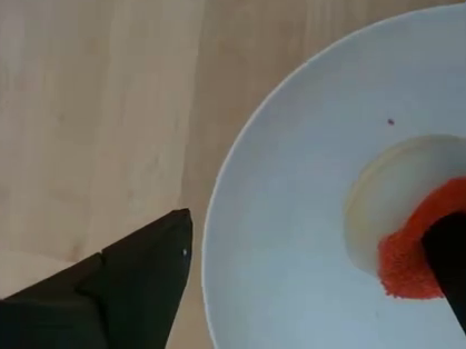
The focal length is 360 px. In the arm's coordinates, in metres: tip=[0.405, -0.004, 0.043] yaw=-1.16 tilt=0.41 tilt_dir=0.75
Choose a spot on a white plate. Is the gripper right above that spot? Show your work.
White plate: pixel (406, 72)
Where the gripper would land: (312, 200)
Offset right in the picture ≈ 0.039 m
Offset up in the picture ≈ 0.052 m
Picture right, in the arm's axes = (cos(yaw), sin(yaw)) = (cos(-1.16), sin(-1.16)) = (0.399, -0.917)
Picture up, in the arm's axes = (-sin(yaw), cos(yaw)) = (0.917, 0.399)
Move = offset right * picture right + offset up * picture up = 0.039 * (0.399, -0.917) + 0.052 * (0.917, 0.399) = (0.063, -0.015) m
Target = tip + move = (0.405, -0.004) + (0.063, -0.015) = (0.468, -0.019) m
Length of the move = sqrt(0.063^2 + (-0.015)^2) = 0.065 m
Lined up (within 0.02 m)? 0.065 >= 0.02, so no
